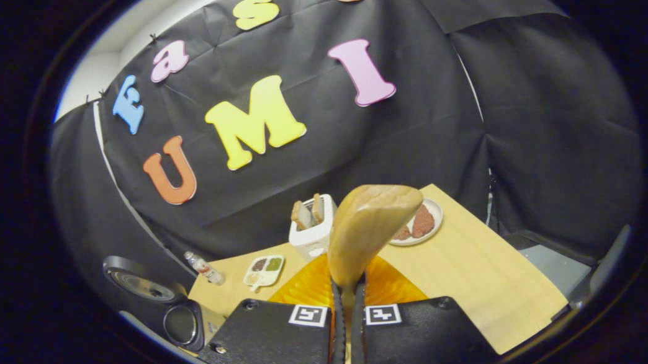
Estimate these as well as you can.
Operator: Guess how far the wooden spoon at (369, 227) is from the lens. I need it in centimetres.
Robot: Somewhere near 8.2 centimetres.
Operator: Is the spot at (274, 43) or is the spot at (308, 256) the farther one from the camera?
Robot: The spot at (274, 43), it's more distant.
Operator: I'd like the distance from the camera to the spot at (302, 195). I need it in centimetres.
Robot: I'd estimate 77.0 centimetres.
